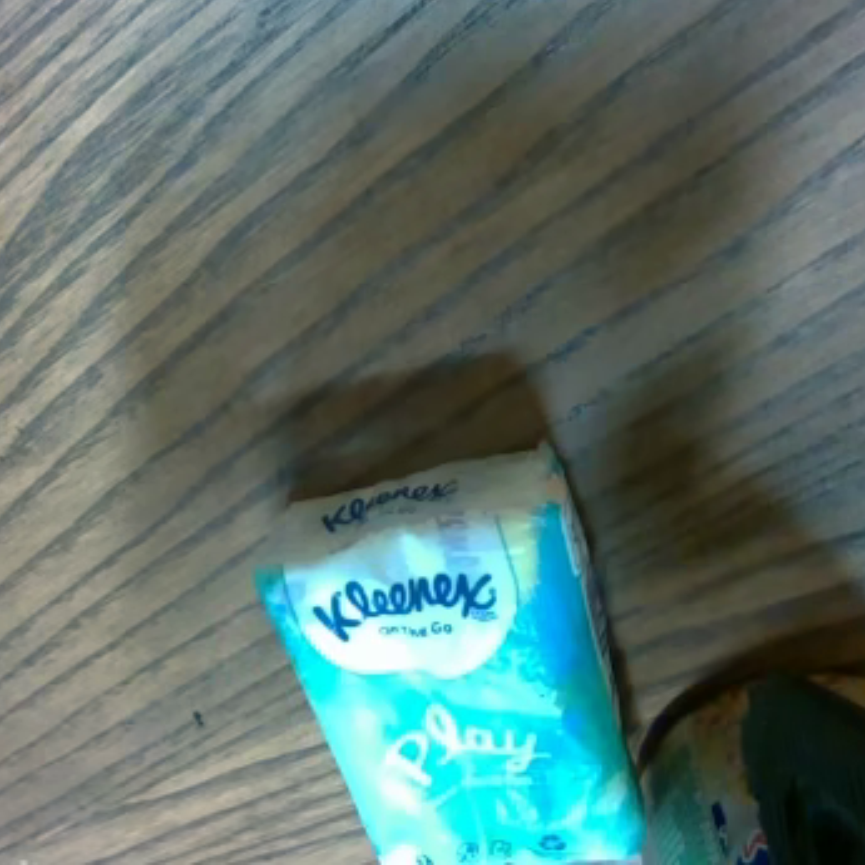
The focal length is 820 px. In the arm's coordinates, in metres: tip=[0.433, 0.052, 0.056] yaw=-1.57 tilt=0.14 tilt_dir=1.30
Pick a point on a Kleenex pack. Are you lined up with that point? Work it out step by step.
Kleenex pack: pixel (424, 585)
Spot straight below the gripper: (390, 542)
Gap right in the image ~ 0.006 m
Gap up in the image ~ -0.006 m
Image right, in the arm's axes = (cos(yaw), sin(yaw)) = (cos(-1.57), sin(-1.57)) = (0.001, -1.000)
Image up, in the arm's axes = (-sin(yaw), cos(yaw)) = (1.000, 0.001)
Move = gap right * image right + gap up * image up = 0.006 * (0.001, -1.000) + (-0.006) * (1.000, 0.001) = (-0.006, -0.006) m
Target = tip + move = (0.433, 0.052) + (-0.006, -0.006) = (0.427, 0.046) m
Length of the move = sqrt((-0.006)**2 + (-0.006)**2) = 0.008 m
Lined up (within 0.02 m)? 0.008 < 0.02, so yes
